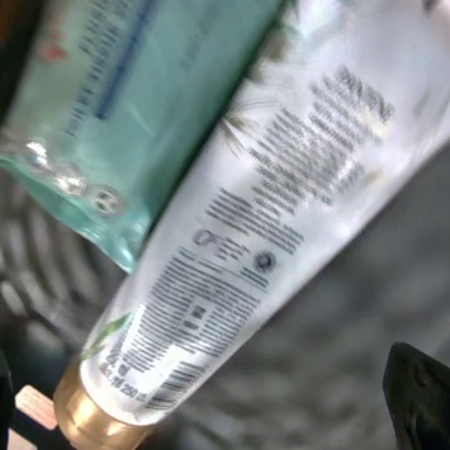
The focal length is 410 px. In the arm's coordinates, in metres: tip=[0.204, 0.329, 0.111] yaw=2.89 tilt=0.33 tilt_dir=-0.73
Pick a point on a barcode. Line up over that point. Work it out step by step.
Barcode: at (186, 374)
Spot straight below the gripper: (242, 277)
Offset right in the image ≈ -0.017 m
Offset up in the image ≈ -0.041 m
Image right, in the arm's axes = (cos(yaw), sin(yaw)) = (cos(2.89), sin(2.89)) = (-0.969, 0.249)
Image up, in the arm's axes = (-sin(yaw), cos(yaw)) = (-0.249, -0.969)
Move = offset right × image right + offset up × image up = -0.017 × (-0.969, 0.249) + (-0.041) × (-0.249, -0.969) = (0.027, 0.035) m
Target = tip + move = (0.204, 0.329) + (0.027, 0.035) = (0.231, 0.364) m
Length of the move = √(0.027² + 0.035²) = 0.044 m
Lined up to begin with (within 0.02 m)? 0.044 ≥ 0.02, so no
